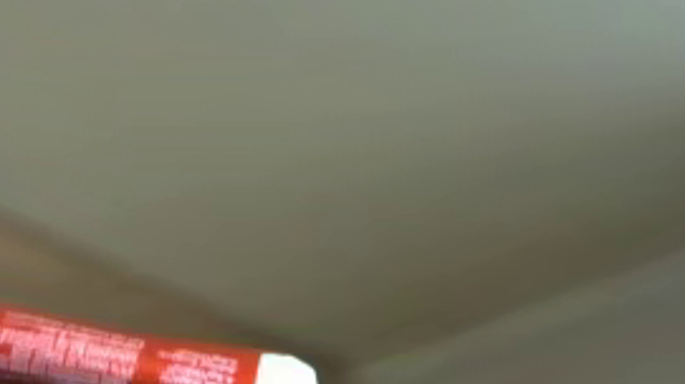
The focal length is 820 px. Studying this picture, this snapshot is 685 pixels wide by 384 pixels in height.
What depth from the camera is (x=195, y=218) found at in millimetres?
472

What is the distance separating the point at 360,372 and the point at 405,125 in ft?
1.282

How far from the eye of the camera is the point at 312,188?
473 mm

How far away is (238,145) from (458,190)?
16.7 cm

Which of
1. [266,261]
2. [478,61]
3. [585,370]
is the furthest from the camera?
[585,370]

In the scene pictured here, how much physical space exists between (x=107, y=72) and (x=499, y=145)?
0.242 meters

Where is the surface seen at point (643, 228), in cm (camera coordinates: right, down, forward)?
(23.5, 2.8, 66.3)

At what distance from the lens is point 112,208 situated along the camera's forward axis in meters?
0.437

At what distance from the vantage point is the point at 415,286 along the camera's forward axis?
2.134 ft

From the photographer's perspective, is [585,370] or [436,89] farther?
[585,370]

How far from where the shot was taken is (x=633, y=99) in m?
0.479

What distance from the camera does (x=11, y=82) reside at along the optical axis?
1.079 ft

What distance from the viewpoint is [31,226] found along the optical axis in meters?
0.431

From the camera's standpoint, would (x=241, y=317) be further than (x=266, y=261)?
Yes

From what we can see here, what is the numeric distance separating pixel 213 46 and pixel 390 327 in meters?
0.428

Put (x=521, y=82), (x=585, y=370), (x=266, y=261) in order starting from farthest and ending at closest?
(x=585, y=370), (x=266, y=261), (x=521, y=82)

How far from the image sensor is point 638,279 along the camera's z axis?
2.349ft

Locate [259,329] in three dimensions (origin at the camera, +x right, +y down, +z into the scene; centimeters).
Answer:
(-6.7, 10.9, 65.2)

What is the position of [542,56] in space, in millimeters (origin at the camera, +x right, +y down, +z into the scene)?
(99, -68, 415)

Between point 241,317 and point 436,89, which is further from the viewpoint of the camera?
point 241,317

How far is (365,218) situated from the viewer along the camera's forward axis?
527mm

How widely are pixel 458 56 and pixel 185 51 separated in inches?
5.30

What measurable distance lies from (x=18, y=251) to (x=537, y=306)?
0.469 metres
